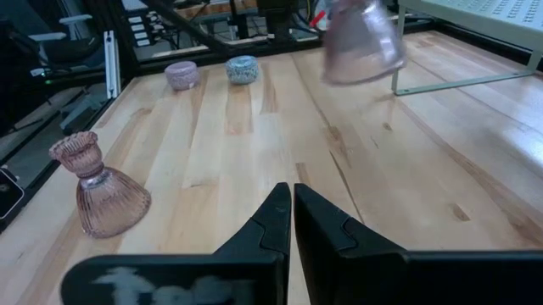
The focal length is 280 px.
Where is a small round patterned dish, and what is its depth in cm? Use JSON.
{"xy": [242, 66], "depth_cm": 50.4}
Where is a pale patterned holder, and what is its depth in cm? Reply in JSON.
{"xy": [114, 199], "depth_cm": 26.4}
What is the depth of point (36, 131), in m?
2.385
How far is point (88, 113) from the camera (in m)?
2.415
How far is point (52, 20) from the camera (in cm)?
236.8
